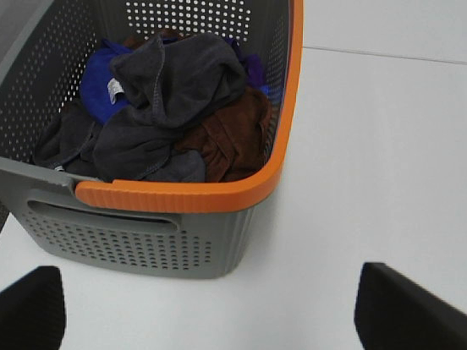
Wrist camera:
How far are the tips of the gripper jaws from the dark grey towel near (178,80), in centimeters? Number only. 37.1
